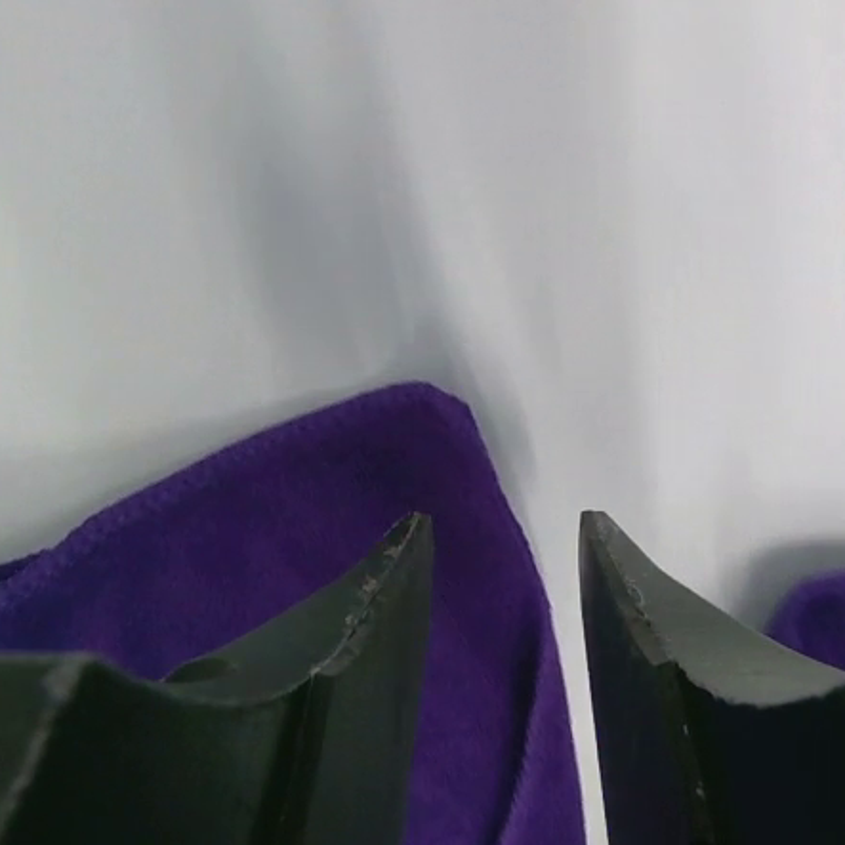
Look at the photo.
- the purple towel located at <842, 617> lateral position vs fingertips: 84 mm to the right
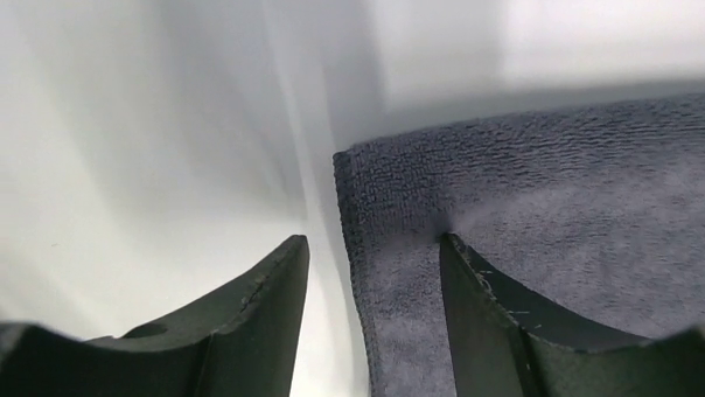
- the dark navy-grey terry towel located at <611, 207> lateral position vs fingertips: 83 mm to the right
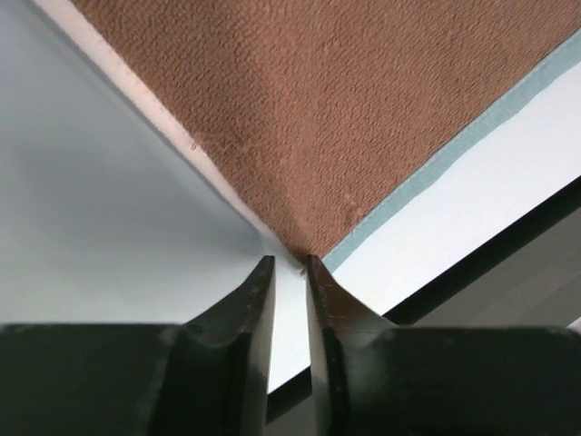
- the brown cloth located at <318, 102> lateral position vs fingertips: 11 mm to the right
